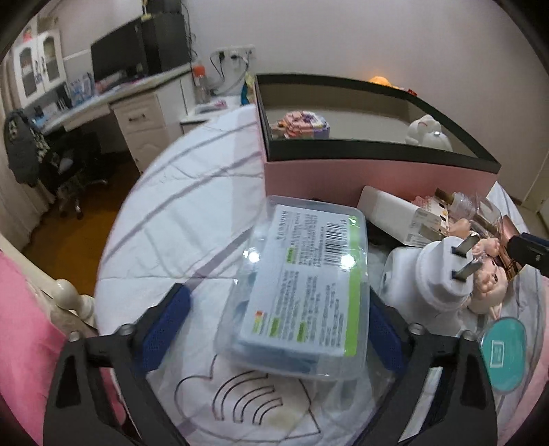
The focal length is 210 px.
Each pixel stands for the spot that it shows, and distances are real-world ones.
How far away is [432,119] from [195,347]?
0.321 metres

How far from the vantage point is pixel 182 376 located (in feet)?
0.260

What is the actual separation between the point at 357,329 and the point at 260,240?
5.8 centimetres

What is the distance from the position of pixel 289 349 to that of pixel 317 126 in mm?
196

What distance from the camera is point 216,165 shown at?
189mm

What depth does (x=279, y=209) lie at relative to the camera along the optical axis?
110 millimetres

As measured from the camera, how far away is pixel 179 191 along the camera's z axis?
166mm

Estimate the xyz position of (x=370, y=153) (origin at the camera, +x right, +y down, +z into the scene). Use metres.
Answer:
(0.064, -0.046, 0.118)

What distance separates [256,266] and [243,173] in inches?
4.44

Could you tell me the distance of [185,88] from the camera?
947 millimetres

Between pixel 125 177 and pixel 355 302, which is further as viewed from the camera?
pixel 125 177

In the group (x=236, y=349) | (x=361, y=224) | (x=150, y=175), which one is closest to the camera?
(x=236, y=349)

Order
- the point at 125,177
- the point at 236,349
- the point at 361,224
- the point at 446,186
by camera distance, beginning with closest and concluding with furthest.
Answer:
the point at 236,349 → the point at 361,224 → the point at 446,186 → the point at 125,177

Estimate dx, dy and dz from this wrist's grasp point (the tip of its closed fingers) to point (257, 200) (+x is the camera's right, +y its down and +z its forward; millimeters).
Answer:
(-9, -53, 27)

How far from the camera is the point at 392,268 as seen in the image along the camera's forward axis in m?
0.098

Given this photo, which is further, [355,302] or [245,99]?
[245,99]

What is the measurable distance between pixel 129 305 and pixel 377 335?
13.6 cm

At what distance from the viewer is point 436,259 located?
72mm

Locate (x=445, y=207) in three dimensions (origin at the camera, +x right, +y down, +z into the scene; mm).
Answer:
(142, -15, 126)

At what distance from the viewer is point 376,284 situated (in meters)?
0.112

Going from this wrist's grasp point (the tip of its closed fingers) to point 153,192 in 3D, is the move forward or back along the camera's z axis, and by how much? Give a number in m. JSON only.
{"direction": "forward", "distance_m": 0.037}

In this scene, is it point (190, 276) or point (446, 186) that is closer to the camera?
point (190, 276)

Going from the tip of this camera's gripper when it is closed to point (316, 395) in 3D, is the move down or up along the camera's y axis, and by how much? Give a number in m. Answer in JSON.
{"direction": "down", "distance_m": 0.045}

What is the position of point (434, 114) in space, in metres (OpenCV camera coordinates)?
(0.261, -0.176, 0.221)

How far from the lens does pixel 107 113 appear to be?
0.749m

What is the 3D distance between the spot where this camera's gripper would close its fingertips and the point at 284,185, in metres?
0.061

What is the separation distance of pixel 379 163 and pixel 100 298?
21.3cm
